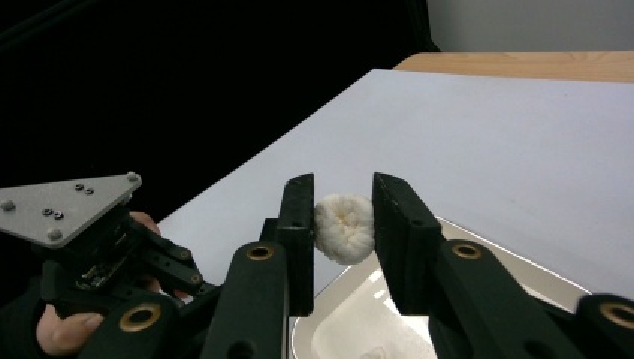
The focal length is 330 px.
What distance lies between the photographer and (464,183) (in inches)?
11.67

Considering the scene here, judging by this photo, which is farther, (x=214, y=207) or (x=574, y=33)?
(x=574, y=33)

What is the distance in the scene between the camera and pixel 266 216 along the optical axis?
395mm

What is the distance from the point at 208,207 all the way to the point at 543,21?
2.907 feet

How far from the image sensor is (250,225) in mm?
396

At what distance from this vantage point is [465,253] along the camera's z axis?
6.6 cm

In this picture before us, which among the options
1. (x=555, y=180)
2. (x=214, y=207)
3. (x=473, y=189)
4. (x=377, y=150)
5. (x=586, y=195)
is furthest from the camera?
(x=214, y=207)

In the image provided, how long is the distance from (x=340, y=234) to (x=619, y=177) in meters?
0.260

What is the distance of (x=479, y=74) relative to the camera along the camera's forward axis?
0.454 meters

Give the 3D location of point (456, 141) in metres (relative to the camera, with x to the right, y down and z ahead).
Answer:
(0.150, -0.040, 0.347)

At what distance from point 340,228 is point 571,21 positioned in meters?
0.939

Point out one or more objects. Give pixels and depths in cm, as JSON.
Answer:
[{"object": "white ball", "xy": [344, 228], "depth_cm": 8.7}]

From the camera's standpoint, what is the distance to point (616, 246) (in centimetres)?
20.1

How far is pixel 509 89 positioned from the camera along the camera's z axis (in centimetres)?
37.5

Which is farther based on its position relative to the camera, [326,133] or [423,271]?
[326,133]

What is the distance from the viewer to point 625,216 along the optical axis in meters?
0.212

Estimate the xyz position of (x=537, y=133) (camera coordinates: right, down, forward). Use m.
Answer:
(0.208, -0.042, 0.303)

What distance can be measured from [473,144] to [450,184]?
0.060 m
